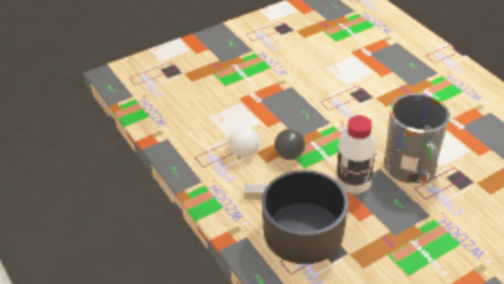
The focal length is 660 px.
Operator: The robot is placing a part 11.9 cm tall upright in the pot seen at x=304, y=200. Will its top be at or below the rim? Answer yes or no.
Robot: No
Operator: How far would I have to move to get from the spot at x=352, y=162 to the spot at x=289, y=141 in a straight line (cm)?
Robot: 9.7
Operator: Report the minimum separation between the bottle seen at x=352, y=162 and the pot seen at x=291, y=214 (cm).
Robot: 3.6
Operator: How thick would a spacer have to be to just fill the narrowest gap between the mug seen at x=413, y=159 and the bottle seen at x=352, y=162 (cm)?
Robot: 2.2
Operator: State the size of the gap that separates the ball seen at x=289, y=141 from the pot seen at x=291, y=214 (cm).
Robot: 6.3
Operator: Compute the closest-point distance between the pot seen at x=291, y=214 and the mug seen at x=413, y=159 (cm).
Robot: 9.9
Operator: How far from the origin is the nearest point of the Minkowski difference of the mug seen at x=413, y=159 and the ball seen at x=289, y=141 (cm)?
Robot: 10.6
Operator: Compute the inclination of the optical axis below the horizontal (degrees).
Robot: 43
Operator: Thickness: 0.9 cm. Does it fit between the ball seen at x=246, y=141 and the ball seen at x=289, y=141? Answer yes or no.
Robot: Yes
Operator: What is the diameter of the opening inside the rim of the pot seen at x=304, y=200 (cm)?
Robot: 9.3
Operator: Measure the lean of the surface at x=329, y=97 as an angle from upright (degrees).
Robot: 90
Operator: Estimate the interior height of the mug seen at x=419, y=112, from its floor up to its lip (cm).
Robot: 8.9
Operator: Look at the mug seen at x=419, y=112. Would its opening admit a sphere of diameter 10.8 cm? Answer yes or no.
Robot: No
